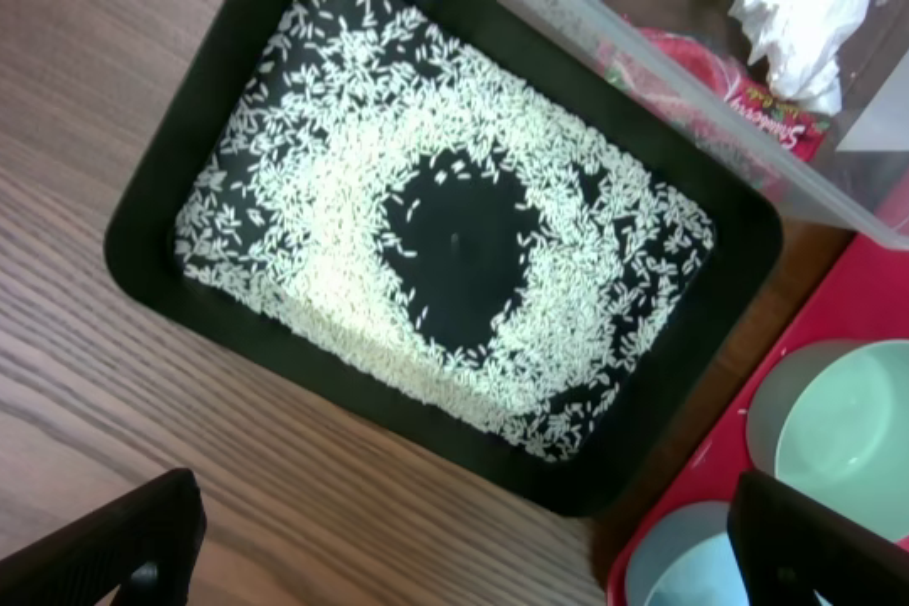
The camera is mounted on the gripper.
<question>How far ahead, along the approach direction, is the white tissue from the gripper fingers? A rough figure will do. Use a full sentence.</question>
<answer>Projected onto the approach axis, the distance from the fingertips to the white tissue comes to 208 millimetres.</answer>
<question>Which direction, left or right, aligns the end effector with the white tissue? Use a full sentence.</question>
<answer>Compared with the jaws, the white tissue is off to the right.</answer>
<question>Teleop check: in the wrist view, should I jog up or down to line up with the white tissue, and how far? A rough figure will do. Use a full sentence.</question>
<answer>From the hand camera's perspective, the white tissue is offset from the gripper centerline by 76 millimetres up.</answer>
